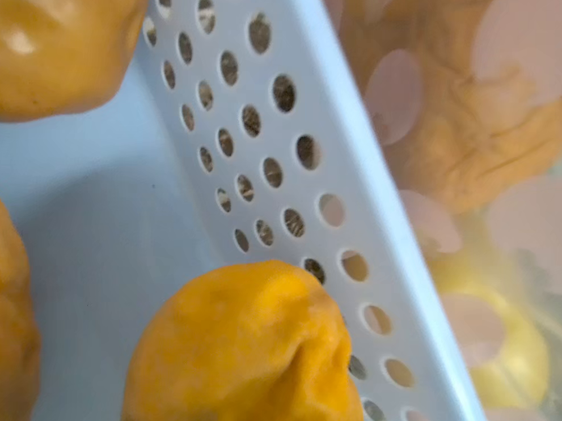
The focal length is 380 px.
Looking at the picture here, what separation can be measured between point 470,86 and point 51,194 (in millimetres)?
123

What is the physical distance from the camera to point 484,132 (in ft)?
0.306

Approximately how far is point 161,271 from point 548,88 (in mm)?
118

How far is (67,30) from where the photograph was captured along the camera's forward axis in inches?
3.57

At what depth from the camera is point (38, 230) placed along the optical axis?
0.380 feet

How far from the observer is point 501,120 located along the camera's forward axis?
0.090 m

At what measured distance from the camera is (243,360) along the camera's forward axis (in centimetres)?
7.3

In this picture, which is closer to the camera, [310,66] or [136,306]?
[310,66]

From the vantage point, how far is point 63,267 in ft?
0.387

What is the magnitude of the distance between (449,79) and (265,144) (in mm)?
46

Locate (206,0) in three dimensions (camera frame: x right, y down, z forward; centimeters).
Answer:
(-2.0, -5.1, 10.3)

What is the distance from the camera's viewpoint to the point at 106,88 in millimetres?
111

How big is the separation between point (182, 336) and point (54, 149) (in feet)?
0.277

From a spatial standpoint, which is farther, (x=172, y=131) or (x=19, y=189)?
(x=172, y=131)

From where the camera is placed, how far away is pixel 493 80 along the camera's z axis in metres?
0.089

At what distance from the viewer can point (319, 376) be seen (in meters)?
0.077

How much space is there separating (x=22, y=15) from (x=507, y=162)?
0.113 meters

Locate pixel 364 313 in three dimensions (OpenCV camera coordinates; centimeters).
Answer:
(2.2, 2.6, 10.4)

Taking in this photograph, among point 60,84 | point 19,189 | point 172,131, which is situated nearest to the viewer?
point 60,84

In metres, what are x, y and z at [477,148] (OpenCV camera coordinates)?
(0.045, -0.013, 0.096)

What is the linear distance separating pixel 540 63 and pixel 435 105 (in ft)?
0.073

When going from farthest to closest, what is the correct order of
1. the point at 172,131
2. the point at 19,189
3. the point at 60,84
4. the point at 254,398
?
the point at 172,131
the point at 19,189
the point at 60,84
the point at 254,398

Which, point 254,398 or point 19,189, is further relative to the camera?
point 19,189
